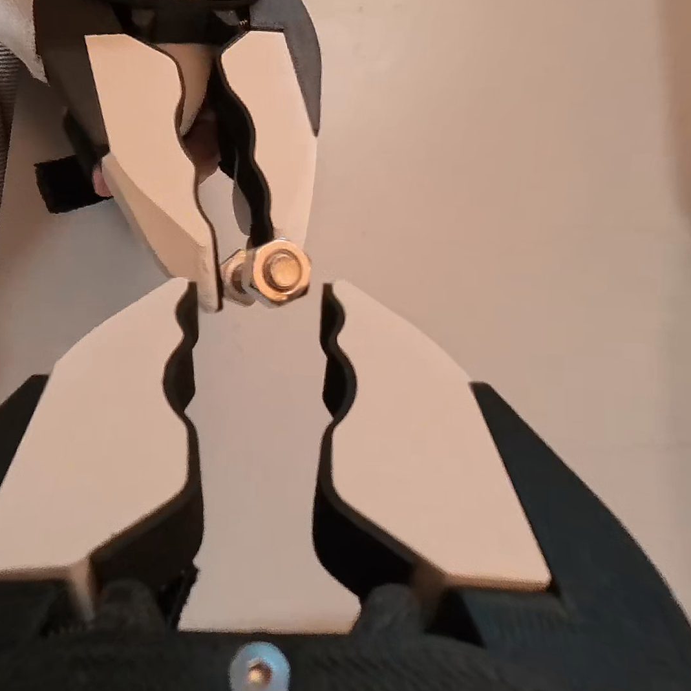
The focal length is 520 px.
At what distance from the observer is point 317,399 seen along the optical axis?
304mm

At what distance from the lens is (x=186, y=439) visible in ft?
0.260

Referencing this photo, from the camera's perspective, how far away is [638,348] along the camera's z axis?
1.300 ft

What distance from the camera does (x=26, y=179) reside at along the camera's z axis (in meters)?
0.247

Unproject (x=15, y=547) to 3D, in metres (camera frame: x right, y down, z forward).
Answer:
(-0.042, 0.025, 0.061)

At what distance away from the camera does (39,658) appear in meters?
0.049

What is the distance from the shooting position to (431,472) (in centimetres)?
8.2

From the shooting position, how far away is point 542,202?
0.376m

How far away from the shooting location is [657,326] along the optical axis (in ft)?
1.326

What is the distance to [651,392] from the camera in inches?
15.62
